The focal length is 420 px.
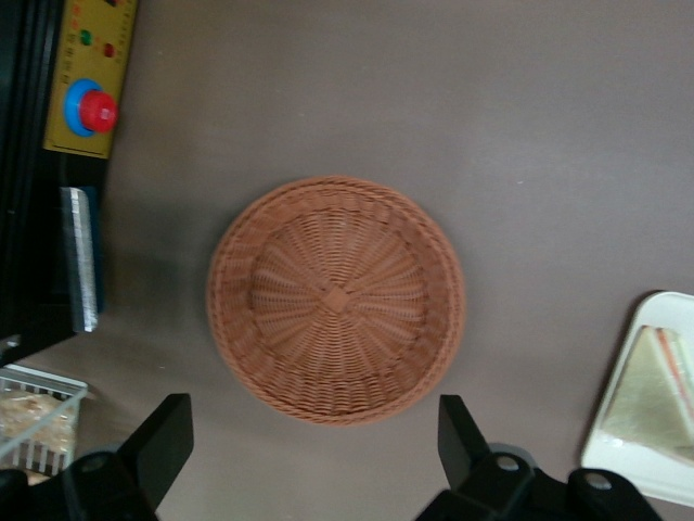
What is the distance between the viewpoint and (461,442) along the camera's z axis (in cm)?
11.6

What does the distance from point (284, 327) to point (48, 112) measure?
330mm

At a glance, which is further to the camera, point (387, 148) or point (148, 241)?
point (148, 241)

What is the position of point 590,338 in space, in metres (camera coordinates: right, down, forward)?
(0.297, 0.089, 0.517)

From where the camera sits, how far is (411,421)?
55.5cm

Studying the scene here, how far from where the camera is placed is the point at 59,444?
1.884ft

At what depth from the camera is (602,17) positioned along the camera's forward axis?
452mm

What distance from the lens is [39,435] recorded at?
1.867 ft

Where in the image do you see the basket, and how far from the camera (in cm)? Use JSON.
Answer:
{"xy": [335, 300], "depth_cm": 52.1}

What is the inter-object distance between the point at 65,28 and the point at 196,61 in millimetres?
136

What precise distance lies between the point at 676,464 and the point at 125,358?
0.734 meters

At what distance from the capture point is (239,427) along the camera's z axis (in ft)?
1.888

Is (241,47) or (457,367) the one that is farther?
(457,367)

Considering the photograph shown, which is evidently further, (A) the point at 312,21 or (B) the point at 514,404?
(B) the point at 514,404

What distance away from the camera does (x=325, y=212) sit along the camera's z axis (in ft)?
1.641

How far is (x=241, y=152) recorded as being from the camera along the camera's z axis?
1.658ft

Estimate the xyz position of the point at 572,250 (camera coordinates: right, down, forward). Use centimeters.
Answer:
(26.5, -1.9, 49.9)

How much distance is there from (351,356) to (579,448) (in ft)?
1.058
